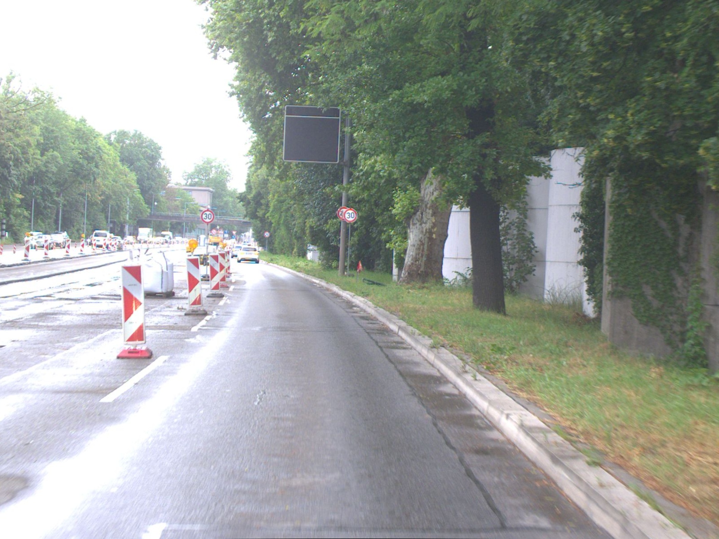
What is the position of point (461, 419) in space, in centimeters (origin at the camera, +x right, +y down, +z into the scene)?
(89, 130, 1344)

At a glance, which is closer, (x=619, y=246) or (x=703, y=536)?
(x=703, y=536)

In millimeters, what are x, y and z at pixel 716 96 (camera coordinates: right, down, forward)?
(4391, -2115, 18971)

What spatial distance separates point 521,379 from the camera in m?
16.1

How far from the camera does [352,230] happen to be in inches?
2920

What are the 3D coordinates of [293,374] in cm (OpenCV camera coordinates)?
(-76, 121, 1778)

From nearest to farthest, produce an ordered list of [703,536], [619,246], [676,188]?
[703,536] < [676,188] < [619,246]

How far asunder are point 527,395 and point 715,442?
3.72 meters

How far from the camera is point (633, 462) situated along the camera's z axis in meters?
10.1

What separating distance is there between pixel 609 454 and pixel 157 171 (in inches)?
450

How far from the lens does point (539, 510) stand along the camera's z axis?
9.07m

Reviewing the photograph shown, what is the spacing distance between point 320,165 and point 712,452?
6384 centimetres

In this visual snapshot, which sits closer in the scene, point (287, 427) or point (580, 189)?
point (287, 427)

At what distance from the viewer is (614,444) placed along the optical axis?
10811mm

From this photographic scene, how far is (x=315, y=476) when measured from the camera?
10.2m

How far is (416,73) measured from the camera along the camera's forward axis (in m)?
31.5

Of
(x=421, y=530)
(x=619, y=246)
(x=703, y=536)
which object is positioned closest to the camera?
(x=703, y=536)

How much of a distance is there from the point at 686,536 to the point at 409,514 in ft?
7.00

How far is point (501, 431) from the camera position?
12.8m

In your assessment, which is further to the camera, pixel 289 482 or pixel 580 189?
pixel 580 189

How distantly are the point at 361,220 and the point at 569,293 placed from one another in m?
27.2

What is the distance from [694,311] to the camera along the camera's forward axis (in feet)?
81.1

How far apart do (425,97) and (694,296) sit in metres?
7.93
